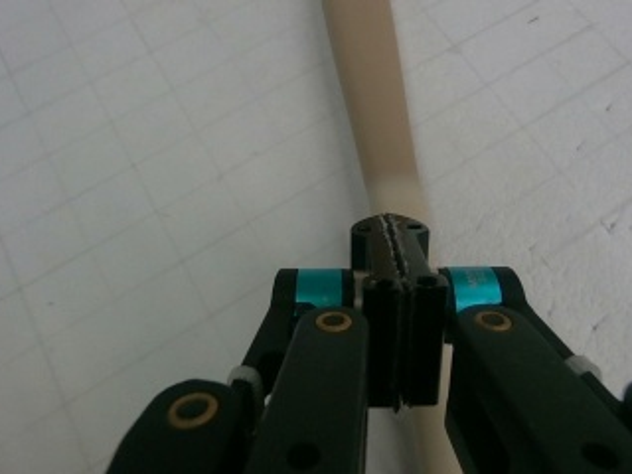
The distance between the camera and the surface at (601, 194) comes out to 132 mm.
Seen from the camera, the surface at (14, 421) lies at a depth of 128 mm.
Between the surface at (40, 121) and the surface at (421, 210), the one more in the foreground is the surface at (421, 210).
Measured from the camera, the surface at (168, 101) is 154 mm away.
